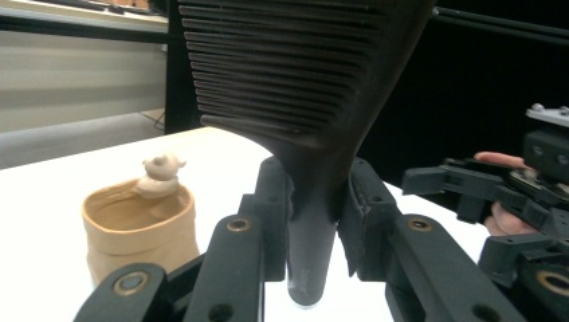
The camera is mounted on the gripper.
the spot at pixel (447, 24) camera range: 909 millimetres
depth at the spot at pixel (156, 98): 1639 millimetres
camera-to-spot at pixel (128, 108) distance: 1523 millimetres
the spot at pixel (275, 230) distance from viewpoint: 76 millimetres
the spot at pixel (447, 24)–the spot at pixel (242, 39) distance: 1065 millimetres
